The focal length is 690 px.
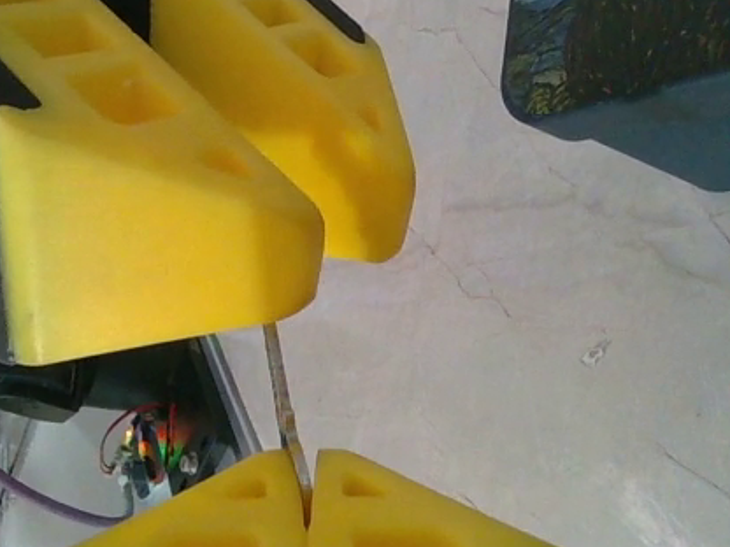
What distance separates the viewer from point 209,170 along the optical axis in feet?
0.248

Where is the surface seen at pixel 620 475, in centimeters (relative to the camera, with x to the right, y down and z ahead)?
(7.3, 5.8, 20.9)

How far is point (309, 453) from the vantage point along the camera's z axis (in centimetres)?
33.7

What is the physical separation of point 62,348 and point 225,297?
21 mm

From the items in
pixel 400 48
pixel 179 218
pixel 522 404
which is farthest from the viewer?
pixel 400 48

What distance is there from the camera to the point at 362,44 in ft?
0.374

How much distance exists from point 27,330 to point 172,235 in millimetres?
22

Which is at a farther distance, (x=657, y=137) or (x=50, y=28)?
(x=657, y=137)

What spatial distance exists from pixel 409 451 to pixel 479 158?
0.396ft

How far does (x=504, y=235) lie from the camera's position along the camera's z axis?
0.263 metres

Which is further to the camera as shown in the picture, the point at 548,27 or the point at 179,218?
the point at 548,27

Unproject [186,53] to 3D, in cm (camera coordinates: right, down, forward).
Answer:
(-3.0, -3.7, 11.1)

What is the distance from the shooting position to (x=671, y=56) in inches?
5.23

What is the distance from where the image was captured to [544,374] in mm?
237

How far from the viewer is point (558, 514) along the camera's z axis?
22.2cm

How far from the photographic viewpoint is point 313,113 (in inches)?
3.94

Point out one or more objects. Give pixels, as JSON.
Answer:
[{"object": "key", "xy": [283, 395]}]

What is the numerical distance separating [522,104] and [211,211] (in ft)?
0.350
